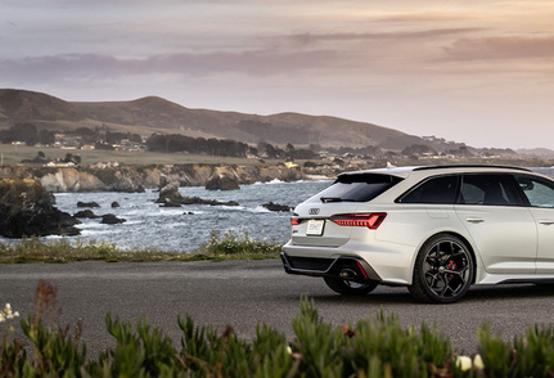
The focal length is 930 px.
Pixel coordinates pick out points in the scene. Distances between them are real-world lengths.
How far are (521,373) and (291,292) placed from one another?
30.9 ft

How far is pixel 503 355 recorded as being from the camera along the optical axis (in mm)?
3984

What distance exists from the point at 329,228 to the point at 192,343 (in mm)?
7067

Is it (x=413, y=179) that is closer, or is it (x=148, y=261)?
(x=413, y=179)

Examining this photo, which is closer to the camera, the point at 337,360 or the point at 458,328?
the point at 337,360

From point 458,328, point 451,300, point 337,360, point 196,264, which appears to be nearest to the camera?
point 337,360

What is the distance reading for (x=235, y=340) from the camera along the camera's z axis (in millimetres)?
4513

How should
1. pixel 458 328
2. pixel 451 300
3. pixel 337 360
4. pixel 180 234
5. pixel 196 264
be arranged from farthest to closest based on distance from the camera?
pixel 180 234 → pixel 196 264 → pixel 451 300 → pixel 458 328 → pixel 337 360

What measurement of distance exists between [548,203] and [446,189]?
5.10 ft

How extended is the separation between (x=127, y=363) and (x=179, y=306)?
7956mm

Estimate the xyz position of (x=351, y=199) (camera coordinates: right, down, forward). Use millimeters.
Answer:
(942, 138, 11738)

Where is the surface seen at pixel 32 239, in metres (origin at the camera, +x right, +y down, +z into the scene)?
(-5.57, 1.16, 21.65)

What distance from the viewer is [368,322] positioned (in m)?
4.42

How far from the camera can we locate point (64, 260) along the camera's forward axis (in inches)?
732

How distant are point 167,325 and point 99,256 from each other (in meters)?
9.24

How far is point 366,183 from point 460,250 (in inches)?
57.9

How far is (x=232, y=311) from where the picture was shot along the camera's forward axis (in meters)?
11.3

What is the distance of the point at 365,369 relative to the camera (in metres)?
4.12

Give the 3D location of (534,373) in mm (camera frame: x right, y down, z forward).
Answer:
(1102, 792, 3942)

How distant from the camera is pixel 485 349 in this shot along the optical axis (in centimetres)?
400

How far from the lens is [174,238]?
6009 centimetres

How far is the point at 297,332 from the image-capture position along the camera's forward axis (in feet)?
14.5

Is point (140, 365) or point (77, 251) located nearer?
point (140, 365)
